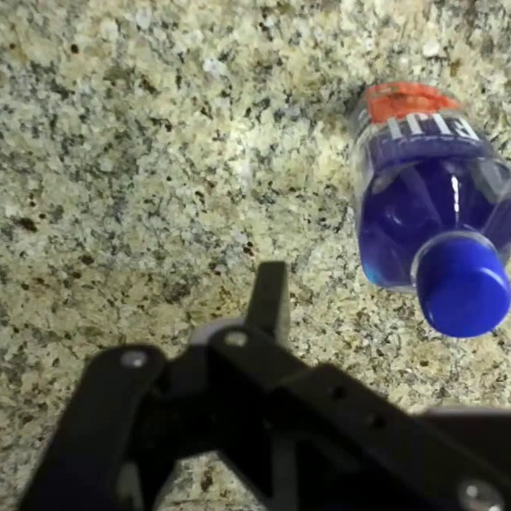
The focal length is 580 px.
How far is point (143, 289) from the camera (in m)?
0.394
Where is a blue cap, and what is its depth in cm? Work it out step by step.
Location: (467, 290)
Edges: (442, 236), (480, 334)
Size in the image = sqrt((480 - 442)**2 + (334 - 236)**2) = 105 px
Physical size ~ 3.6 cm
Depth = focal length * physical size / size in the image = 580 * 3.6 / 105 = 19.9 cm
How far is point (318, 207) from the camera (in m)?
0.369
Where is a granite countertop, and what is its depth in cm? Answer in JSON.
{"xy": [107, 179], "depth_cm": 35.7}
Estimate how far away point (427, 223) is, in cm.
21.1
